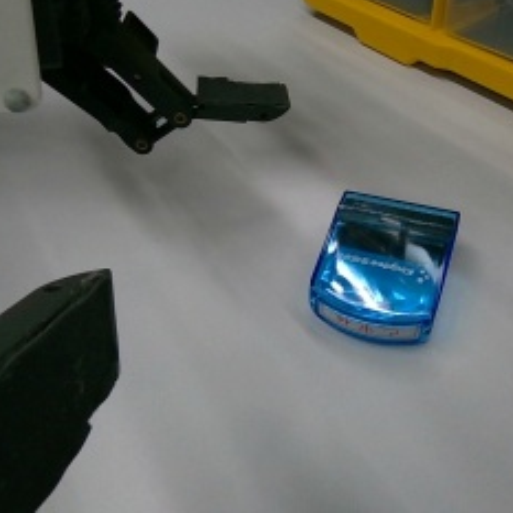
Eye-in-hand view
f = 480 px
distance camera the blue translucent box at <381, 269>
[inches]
Around 7.1 in.
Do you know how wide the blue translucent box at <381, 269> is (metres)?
Around 0.046 m.
